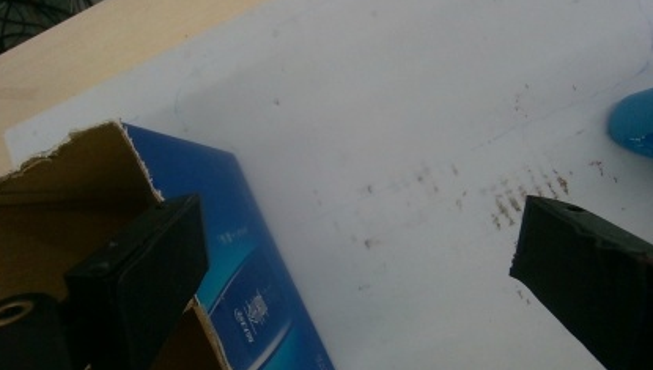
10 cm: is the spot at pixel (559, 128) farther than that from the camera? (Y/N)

Y

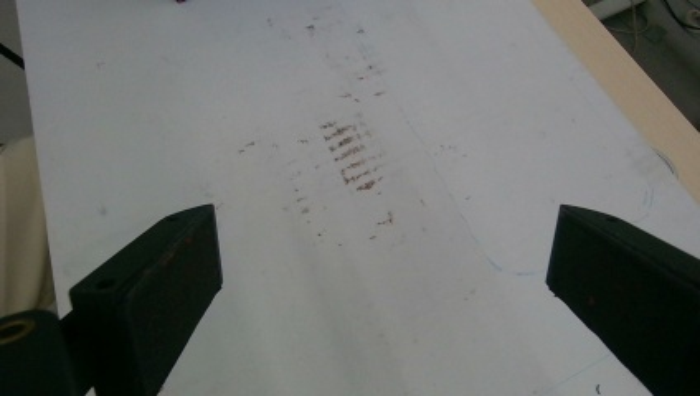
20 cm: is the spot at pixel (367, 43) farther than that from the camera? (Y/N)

Y

